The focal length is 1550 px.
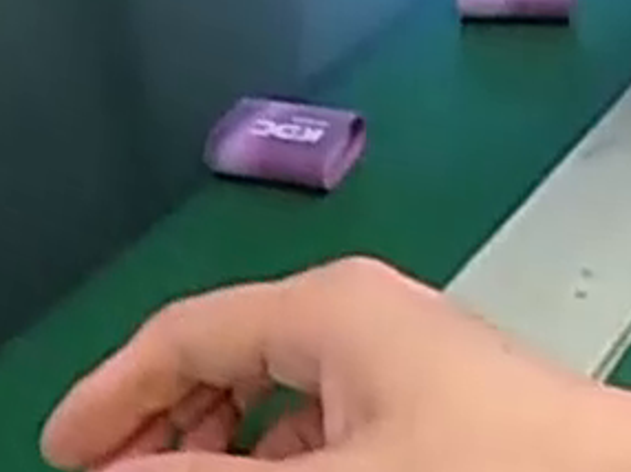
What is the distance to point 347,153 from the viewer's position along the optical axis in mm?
488

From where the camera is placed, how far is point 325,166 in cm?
48.3

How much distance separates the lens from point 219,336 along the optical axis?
318 millimetres

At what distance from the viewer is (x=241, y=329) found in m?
0.316

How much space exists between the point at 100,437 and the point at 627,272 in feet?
0.531

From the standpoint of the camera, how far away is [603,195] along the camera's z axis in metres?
0.451

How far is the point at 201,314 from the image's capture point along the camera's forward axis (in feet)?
1.053

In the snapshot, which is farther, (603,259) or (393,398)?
(603,259)

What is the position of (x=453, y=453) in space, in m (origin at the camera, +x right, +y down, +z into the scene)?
(0.025, 0.039, 0.284)

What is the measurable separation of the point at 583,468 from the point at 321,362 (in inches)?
2.15

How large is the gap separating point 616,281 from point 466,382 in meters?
0.140

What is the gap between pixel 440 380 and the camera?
0.953ft

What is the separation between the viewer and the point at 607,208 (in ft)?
1.461

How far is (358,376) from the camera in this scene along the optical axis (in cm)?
29.9

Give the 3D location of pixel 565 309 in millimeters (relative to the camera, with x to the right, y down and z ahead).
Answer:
(65, 19, 409)

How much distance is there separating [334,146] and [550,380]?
0.200 meters

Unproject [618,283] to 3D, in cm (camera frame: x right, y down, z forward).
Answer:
(8.1, 1.3, 41.9)

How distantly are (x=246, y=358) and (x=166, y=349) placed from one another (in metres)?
0.017
